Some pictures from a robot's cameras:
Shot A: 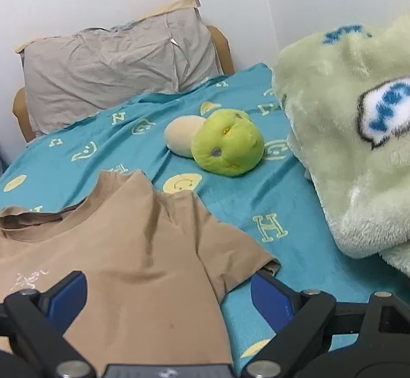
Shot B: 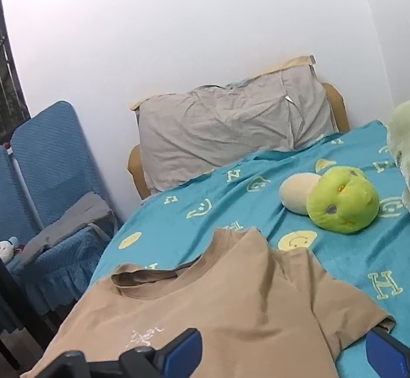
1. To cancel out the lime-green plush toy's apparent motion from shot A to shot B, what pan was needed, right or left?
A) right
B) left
A
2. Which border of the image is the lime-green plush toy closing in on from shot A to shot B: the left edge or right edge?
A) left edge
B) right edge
B
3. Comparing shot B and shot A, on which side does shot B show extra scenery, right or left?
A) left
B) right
A
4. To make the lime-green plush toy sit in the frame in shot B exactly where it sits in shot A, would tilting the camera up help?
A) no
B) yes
A
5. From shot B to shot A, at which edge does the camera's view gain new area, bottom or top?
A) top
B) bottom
B
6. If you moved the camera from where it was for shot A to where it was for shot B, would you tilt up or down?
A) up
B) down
A
